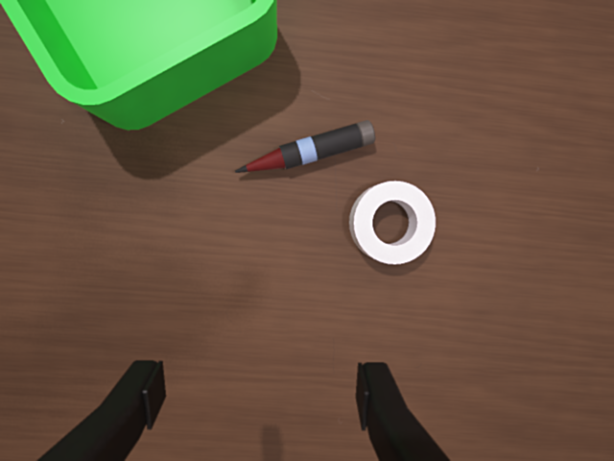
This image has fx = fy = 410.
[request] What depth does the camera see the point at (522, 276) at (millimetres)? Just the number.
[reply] 313
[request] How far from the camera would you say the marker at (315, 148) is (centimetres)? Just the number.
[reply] 28.2
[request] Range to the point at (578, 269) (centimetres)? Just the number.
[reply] 31.6
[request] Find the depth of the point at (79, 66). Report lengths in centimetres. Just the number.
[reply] 26.8
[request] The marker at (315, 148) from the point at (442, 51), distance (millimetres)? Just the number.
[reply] 122
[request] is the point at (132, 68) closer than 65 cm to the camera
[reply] yes
